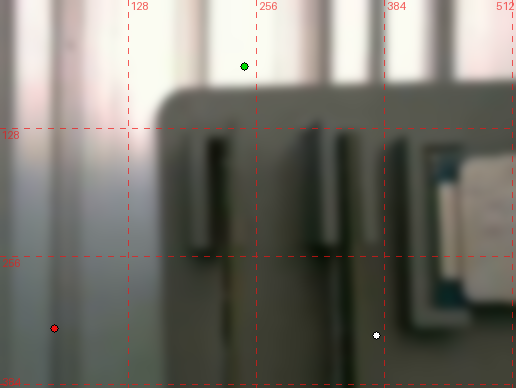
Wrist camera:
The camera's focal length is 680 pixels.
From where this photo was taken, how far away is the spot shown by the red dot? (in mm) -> Around 206 mm.
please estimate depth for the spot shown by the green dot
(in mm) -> Around 220 mm.
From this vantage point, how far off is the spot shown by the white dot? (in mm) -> Around 210 mm.
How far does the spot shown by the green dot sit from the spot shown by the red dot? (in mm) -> Around 103 mm.
